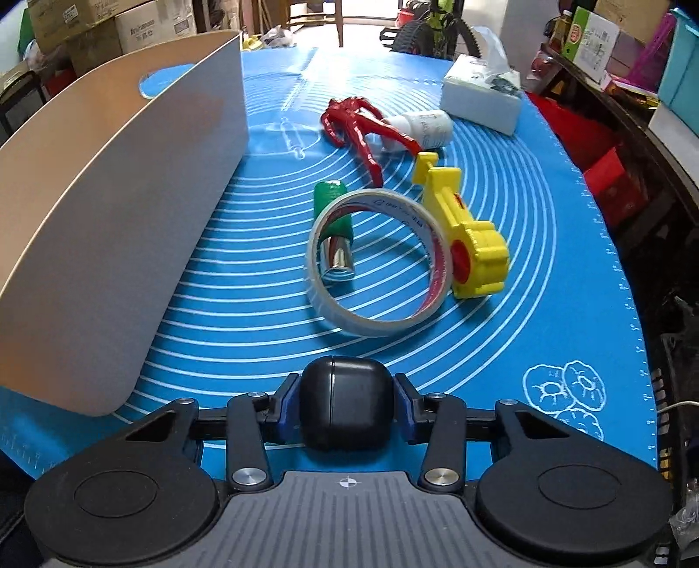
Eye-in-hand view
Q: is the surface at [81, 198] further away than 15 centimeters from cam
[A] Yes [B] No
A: B
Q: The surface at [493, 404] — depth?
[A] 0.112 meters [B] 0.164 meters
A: B
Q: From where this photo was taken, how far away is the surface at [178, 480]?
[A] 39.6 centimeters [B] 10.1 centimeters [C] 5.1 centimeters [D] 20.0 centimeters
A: C
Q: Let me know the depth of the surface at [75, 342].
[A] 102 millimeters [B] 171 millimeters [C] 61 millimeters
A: A
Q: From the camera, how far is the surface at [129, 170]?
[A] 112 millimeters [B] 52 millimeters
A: A
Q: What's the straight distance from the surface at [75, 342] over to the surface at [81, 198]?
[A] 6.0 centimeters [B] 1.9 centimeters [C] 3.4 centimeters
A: A
